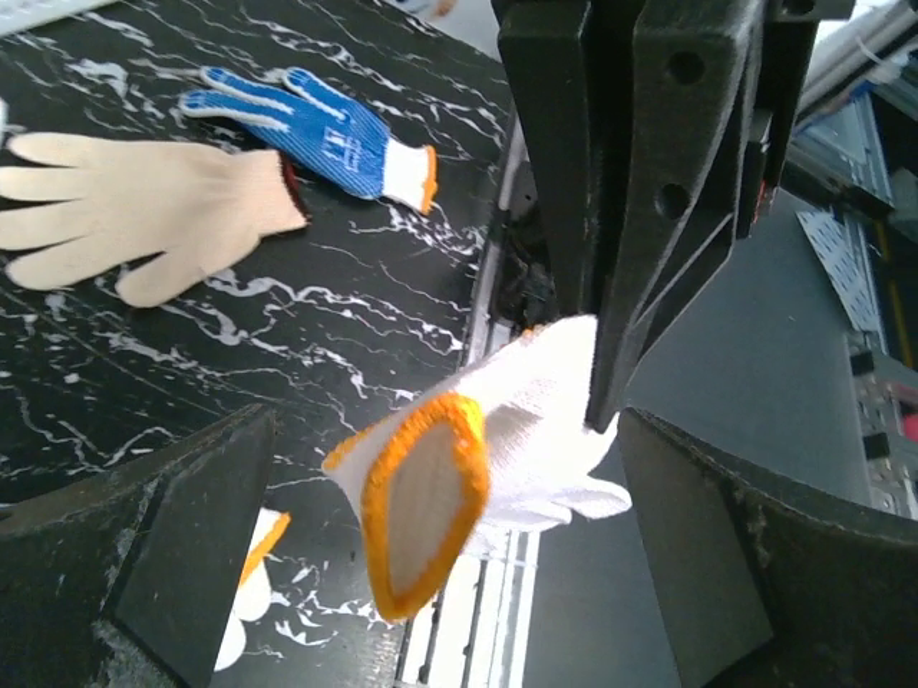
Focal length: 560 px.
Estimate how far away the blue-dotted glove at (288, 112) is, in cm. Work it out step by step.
True span ≈ 22.0 cm
Endpoints: (202, 71), (434, 183)
Apparent span = √((434 − 202)² + (183 − 71)²) = 258 px
Distance from the camera = focal length × true span ÷ apparent span = 560 × 22.0 ÷ 258 = 47.8 cm
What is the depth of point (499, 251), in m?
0.541
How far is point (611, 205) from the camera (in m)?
0.154
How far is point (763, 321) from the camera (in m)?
0.666
